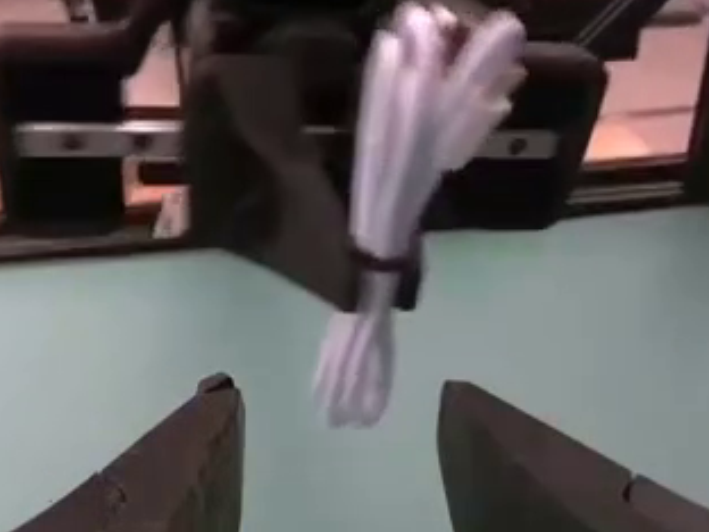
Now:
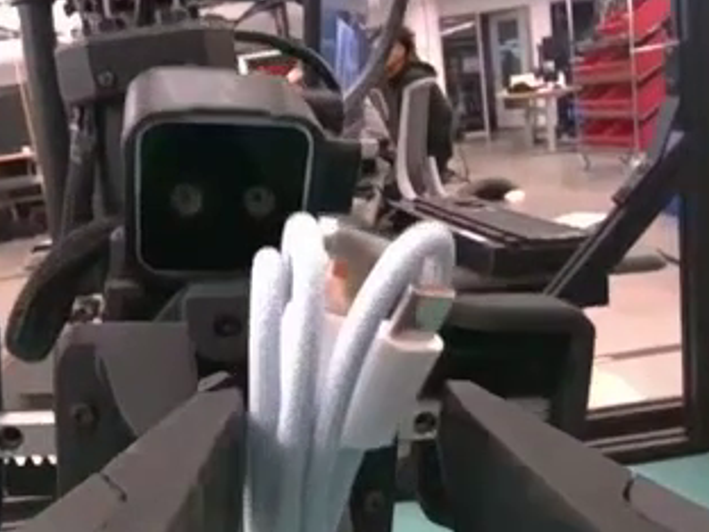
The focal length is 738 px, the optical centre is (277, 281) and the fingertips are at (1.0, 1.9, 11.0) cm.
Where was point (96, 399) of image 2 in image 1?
[218, 117]
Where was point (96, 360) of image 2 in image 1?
[219, 87]
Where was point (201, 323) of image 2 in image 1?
[297, 57]
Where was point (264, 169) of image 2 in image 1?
out of view
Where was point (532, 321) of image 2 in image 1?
[557, 71]
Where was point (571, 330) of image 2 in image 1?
[589, 82]
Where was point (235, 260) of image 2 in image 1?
out of view
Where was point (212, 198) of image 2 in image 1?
out of view
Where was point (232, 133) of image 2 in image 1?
out of view
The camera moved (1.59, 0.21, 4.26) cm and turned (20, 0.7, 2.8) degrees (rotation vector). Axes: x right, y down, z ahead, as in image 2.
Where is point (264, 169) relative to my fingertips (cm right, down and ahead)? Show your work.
In image 1: out of view, so can't triangulate
Depth by eye ≈ 18.3 cm
Right of the camera = (x - centre x) × depth / focal length = (264 - 277) × 18.3 / 738 = -0.3 cm
Down from the camera = (y - centre y) × depth / focal length = (169 - 281) × 18.3 / 738 = -2.8 cm
From the fingertips = (right, down, depth) - fingertips = (-0.3, -2.8, 18.3) - (1.0, 1.9, 11.0) = (-1.3, -4.7, 7.3) cm
Would closing now pinch that exact spot? no
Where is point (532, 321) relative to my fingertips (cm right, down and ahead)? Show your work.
In image 1: (557, 71)
Lens distortion: small
Corrected for the turn = (557, 71) rotated by (-20, -0.7, -2.8) degrees = (532, 322)
Disparity in y = 322 - 321 = 1 px, too small to triangulate
Depth by eye ≈ 17.7 cm
Right of the camera = (x - centre x) × depth / focal length = (532 - 277) × 17.7 / 738 = 6.1 cm
Down from the camera = (y - centre y) × depth / focal length = (321 - 281) × 17.7 / 738 = 1.0 cm
From the fingertips = (right, down, depth) - fingertips = (6.1, 1.0, 17.7) - (1.0, 1.9, 11.0) = (5.1, -0.9, 6.7) cm
Would closing now pinch that exact spot? no
